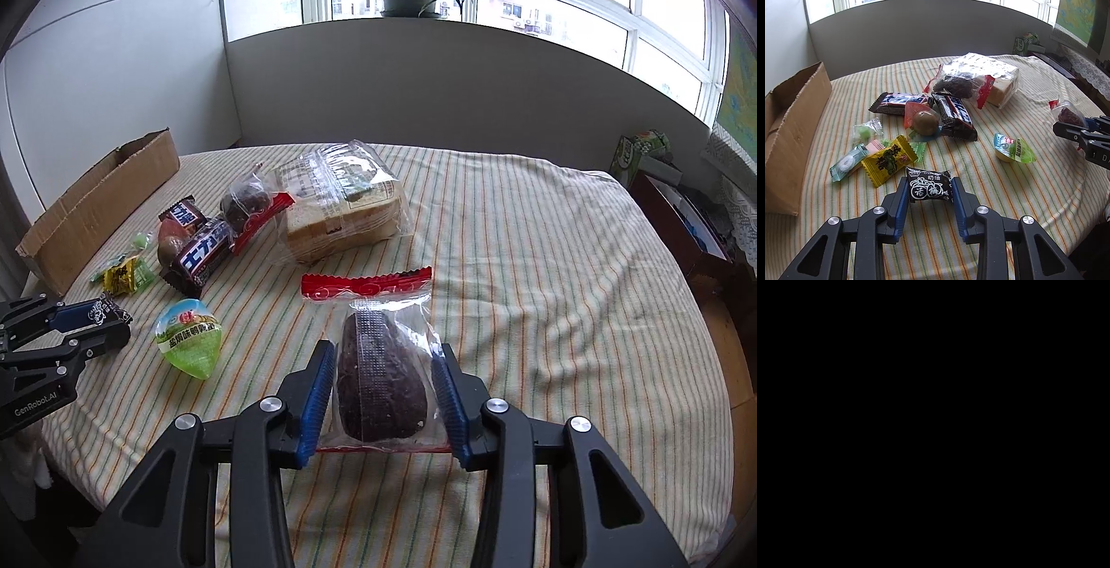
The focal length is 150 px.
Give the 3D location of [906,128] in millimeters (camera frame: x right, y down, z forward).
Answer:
(-33, -13, 165)

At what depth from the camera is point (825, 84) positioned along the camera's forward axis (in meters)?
0.205

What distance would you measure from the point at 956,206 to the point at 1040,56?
0.996 meters

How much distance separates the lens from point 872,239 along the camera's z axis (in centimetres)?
5.2

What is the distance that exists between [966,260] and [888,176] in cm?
9.6

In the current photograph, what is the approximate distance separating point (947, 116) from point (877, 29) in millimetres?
642

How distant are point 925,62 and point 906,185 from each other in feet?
0.902

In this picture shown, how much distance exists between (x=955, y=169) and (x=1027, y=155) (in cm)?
7.1

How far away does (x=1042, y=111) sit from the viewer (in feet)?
0.665

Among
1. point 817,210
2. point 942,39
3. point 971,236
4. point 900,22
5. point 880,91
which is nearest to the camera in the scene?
point 971,236

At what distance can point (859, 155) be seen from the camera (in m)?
0.134

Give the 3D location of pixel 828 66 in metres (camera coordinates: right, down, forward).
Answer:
(-0.513, -0.356, 0.539)

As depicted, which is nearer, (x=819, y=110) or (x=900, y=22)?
(x=819, y=110)

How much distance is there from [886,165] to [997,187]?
0.330 ft

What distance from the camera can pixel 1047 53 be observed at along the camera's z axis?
758 mm

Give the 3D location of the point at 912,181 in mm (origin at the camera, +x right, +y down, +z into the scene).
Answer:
(-17, 30, 106)

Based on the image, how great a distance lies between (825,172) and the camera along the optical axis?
128 millimetres

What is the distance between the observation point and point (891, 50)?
0.606 m

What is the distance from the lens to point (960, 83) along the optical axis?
0.176 m

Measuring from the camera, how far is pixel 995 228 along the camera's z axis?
0.199ft

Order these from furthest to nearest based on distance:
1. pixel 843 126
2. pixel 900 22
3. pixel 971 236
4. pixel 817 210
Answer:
pixel 900 22 > pixel 843 126 > pixel 817 210 > pixel 971 236

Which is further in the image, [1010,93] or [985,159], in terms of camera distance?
[1010,93]

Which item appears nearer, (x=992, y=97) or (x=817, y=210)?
(x=817, y=210)
